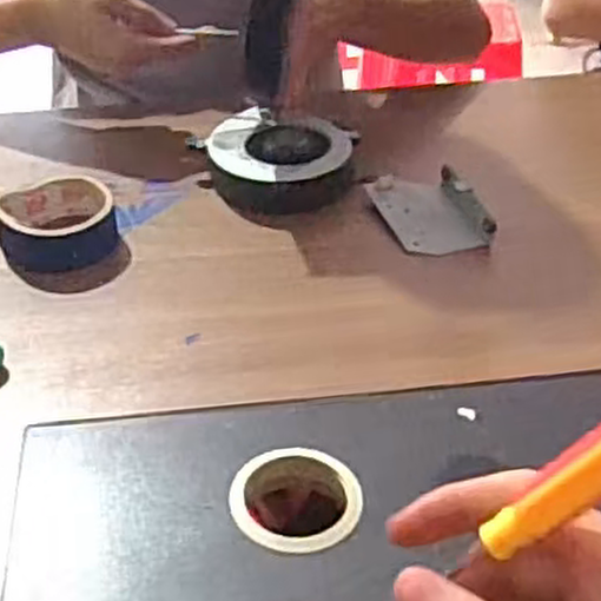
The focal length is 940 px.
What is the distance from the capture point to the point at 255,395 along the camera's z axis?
0.601 meters

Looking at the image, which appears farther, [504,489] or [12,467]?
[12,467]

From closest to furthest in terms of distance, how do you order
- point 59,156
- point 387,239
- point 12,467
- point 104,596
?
point 104,596 → point 12,467 → point 387,239 → point 59,156

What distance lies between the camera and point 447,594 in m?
0.287

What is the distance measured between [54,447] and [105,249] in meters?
0.192

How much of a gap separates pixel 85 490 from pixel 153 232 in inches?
9.52

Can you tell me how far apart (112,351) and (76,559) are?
0.508ft

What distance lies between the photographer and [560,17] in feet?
3.657

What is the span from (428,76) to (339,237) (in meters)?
0.336

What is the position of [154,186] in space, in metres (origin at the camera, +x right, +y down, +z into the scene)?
(-0.118, -0.092, 0.751)

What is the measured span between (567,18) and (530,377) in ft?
2.114

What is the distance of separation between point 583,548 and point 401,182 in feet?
1.649

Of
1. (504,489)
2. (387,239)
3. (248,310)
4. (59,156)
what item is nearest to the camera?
(504,489)

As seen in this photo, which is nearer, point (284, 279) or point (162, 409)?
point (162, 409)

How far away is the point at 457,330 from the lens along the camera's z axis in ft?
2.116

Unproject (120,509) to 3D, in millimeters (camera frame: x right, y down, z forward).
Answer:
(-97, 112, 511)

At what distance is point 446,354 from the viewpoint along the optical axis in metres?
0.633

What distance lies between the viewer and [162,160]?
802 mm

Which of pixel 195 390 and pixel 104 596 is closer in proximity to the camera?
pixel 104 596

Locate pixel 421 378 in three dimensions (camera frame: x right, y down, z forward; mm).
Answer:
(79, 50, 622)

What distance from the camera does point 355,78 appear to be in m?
0.956

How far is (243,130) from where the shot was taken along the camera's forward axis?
0.785 metres

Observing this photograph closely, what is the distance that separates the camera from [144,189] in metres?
0.748
